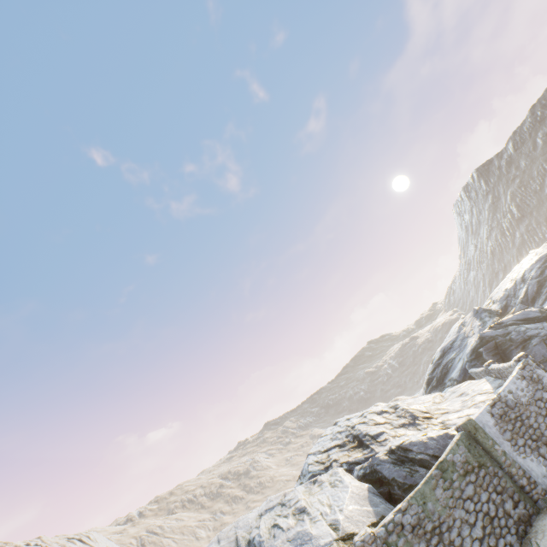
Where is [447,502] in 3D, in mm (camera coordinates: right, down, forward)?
(6195, 8174, 9742)

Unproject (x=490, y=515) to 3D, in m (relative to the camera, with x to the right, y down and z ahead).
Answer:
(7.62, 8.53, 9.62)

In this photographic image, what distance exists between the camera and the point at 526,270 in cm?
3141

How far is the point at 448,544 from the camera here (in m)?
9.00

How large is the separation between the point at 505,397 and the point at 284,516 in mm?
11466

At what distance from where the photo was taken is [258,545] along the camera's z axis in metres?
11.4

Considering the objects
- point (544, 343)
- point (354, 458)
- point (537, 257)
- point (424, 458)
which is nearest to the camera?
point (424, 458)

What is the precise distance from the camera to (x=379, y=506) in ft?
39.6

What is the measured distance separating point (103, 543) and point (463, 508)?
2892 inches

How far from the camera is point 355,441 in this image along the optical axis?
19.4 meters

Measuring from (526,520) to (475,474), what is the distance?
5.82ft

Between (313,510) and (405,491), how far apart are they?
4.21m

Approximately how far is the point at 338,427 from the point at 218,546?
43.3 feet

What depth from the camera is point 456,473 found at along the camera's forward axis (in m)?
10.4

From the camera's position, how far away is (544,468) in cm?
1079

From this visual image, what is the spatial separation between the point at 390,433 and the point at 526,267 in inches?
1113

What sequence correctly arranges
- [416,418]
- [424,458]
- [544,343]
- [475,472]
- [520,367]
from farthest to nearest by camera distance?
[544,343], [416,418], [520,367], [424,458], [475,472]

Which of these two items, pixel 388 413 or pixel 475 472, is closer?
pixel 475 472

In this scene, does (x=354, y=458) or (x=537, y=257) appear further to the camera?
(x=537, y=257)

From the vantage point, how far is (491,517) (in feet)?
31.5

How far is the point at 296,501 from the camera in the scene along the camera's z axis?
13047 millimetres

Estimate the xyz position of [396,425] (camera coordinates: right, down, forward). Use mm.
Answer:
(8562, 10591, 19094)

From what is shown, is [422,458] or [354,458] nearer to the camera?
[422,458]
